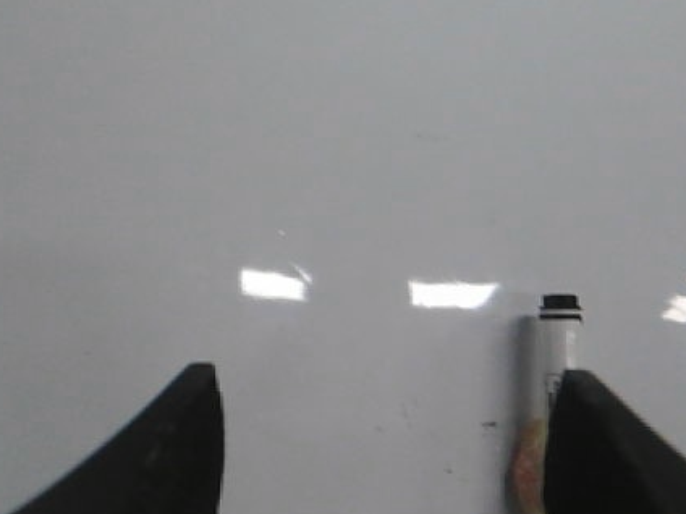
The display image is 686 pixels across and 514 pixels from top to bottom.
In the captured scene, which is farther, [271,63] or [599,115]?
[599,115]

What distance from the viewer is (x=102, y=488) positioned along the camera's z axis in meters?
0.08

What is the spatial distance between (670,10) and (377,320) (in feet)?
0.58

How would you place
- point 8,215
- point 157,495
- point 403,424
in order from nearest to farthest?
1. point 157,495
2. point 8,215
3. point 403,424

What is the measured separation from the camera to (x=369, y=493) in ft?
0.97

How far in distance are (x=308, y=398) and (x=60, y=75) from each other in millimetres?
142

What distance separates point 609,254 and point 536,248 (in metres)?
0.03

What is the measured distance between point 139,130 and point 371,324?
4.25 inches

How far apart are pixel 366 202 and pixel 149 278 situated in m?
0.08

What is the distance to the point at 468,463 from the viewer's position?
0.30m

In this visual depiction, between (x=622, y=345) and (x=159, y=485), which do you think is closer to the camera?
(x=159, y=485)

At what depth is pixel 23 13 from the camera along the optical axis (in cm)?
27.7

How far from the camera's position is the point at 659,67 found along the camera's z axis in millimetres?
318

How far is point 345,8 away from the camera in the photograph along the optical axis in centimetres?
29.6

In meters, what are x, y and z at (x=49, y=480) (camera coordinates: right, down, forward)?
(-0.096, 0.073, 0.278)

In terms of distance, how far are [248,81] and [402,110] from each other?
0.06 m

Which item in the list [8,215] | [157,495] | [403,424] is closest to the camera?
[157,495]

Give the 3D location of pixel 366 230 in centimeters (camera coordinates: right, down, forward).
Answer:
(0.9, -1.0, 29.6)

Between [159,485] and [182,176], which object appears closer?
[159,485]

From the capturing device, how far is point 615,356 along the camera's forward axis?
0.31 meters

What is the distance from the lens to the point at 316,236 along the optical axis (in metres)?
0.29

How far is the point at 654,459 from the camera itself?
0.09 metres

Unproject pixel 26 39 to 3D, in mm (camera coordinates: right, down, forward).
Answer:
(-108, -75, 277)
